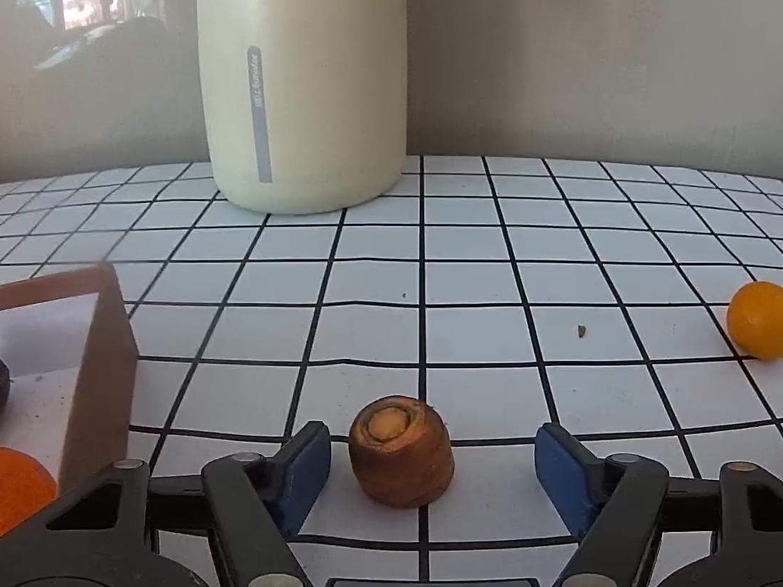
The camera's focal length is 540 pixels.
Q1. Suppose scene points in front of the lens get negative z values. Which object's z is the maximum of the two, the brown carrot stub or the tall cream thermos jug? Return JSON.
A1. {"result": "the brown carrot stub"}

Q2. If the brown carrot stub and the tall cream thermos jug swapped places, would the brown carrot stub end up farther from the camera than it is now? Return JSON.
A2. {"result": "yes"}

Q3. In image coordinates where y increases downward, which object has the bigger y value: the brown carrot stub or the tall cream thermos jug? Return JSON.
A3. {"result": "the brown carrot stub"}

